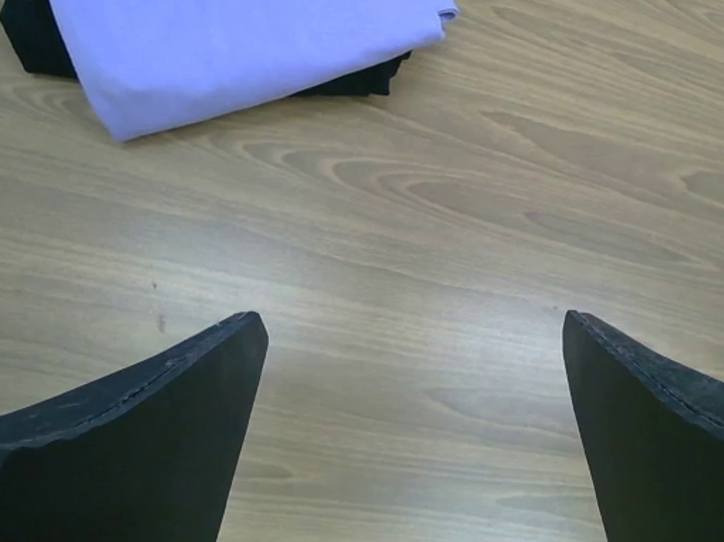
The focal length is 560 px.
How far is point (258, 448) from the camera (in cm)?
36.3
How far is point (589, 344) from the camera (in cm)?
13.0
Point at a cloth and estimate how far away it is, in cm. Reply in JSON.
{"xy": [195, 16], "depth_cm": 34.0}
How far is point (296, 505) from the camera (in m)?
0.363
